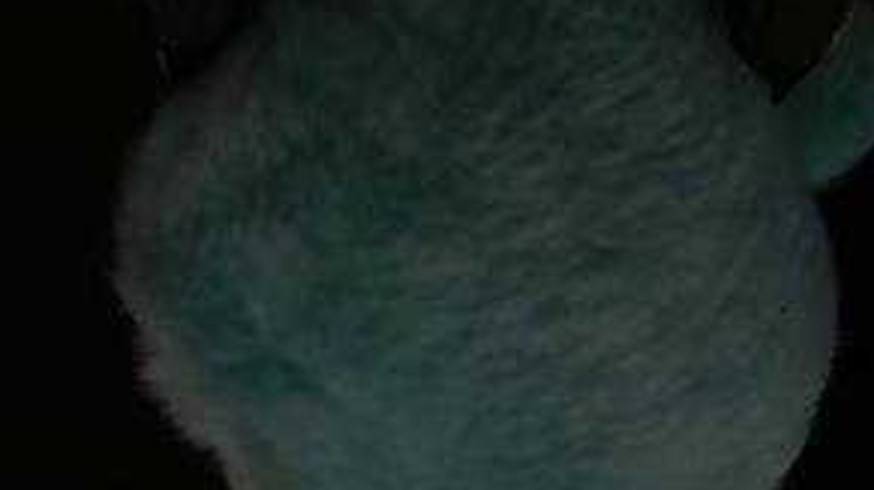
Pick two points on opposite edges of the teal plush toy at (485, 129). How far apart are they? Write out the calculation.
Actual span ≈ 4.8 cm
Edge pixels: (220, 56), (822, 223)
Apparent span = sqrt((822 - 220)^2 + (223 - 56)^2) = 625 px
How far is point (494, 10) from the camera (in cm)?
7.6
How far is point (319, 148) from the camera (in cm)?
8.0
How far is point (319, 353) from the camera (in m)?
0.08
